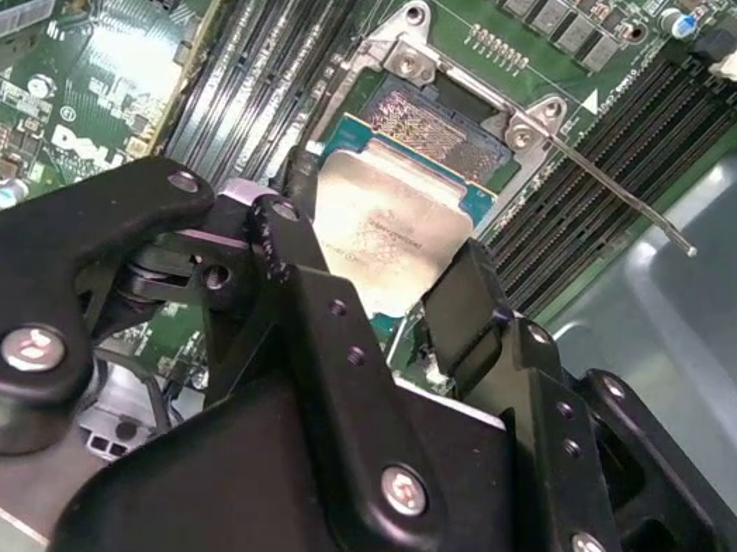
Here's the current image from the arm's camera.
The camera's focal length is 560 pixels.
**Question:** Of the point at (657, 514) and the point at (106, 10), which is a longer way from the camera?
**Answer:** the point at (106, 10)

**Question:** What is the depth value of the open motherboard socket at (439, 128)? Use millimeters.
**Answer:** 186 mm

**Question:** How far from the camera would you say the cpu at (390, 228) is? Use millimeters.
**Answer:** 143 mm

**Question:** Estimate the camera's range to the point at (246, 374). Use millimeters.
**Answer:** 92 mm

**Question:** Checking: how far is the point at (390, 249) from my camera right now? Use millimeters.
**Answer:** 146 mm

